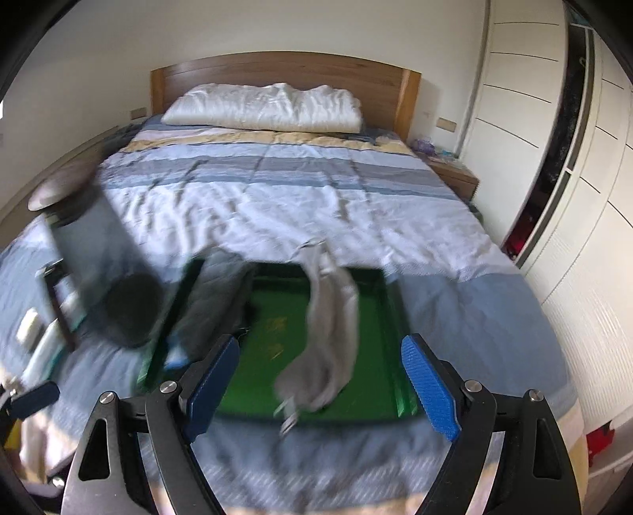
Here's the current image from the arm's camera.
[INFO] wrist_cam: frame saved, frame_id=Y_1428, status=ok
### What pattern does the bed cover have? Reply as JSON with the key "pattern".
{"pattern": "stripes"}

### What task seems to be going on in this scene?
A gripper seems to be handling soft cloth items in or around a tray on a bed.

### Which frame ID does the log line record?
Y_1428

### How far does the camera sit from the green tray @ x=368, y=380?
~0.263 m

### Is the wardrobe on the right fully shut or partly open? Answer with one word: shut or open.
Open

